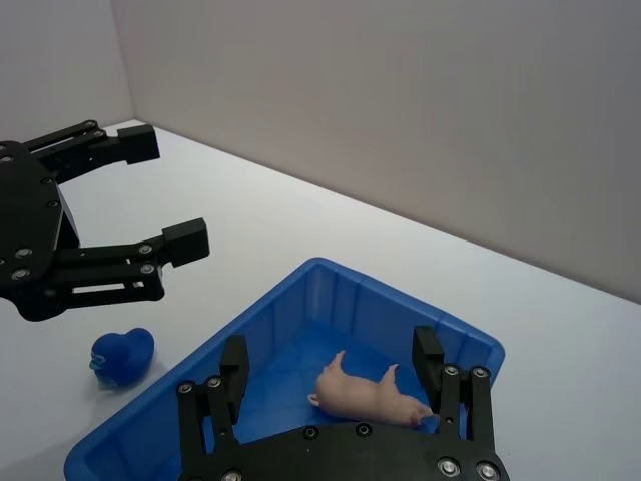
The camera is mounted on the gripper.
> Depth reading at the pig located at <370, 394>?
11.6 inches
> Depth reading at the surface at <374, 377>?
13.5 inches
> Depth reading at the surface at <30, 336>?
14.4 inches
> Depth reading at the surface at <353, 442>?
4.3 inches
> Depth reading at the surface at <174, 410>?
10.3 inches
